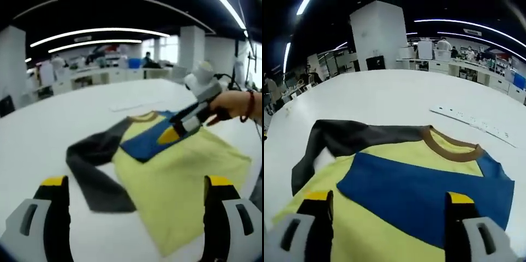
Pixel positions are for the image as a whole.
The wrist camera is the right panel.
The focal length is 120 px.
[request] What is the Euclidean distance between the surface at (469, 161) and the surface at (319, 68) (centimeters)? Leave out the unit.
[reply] 643.8
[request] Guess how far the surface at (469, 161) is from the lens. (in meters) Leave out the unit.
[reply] 0.175
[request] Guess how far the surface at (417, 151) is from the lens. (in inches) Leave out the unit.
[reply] 8.3
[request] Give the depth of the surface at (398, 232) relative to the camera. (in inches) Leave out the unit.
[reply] 4.1
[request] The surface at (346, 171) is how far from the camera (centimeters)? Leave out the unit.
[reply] 18.9
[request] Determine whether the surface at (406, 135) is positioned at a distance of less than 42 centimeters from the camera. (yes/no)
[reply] Yes.
